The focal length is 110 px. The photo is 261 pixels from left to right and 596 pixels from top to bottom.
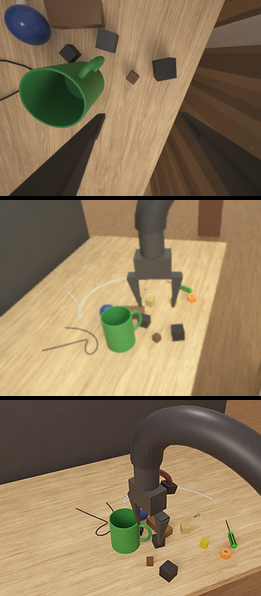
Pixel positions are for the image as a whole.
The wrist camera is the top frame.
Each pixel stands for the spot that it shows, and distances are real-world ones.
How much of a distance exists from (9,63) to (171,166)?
91.6 cm

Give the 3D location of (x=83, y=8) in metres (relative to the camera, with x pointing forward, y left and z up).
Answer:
(0.173, 0.075, 0.140)

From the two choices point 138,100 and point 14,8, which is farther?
point 138,100

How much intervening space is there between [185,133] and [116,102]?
57.8 centimetres

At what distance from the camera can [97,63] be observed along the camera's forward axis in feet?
0.508

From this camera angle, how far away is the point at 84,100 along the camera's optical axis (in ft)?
0.483

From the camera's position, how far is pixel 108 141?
1.013 ft

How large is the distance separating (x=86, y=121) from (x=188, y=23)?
1.013 feet

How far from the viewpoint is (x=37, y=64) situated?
9.12 inches

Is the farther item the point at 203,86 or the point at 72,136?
the point at 203,86

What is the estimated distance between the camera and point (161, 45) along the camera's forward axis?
214 mm

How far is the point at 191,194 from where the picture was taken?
0.522 metres

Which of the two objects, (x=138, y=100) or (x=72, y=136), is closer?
(x=138, y=100)

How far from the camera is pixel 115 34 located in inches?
7.12

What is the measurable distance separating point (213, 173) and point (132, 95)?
480mm

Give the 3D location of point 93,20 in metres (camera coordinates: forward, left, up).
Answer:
(0.178, 0.059, 0.126)

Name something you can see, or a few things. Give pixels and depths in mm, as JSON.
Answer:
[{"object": "block", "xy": [75, 14], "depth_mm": 176}, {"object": "cube", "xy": [132, 77], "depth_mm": 219}, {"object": "ball", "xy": [27, 24], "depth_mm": 160}, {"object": "mug", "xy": [61, 93], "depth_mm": 224}]

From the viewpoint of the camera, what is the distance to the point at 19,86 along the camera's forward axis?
0.462 ft
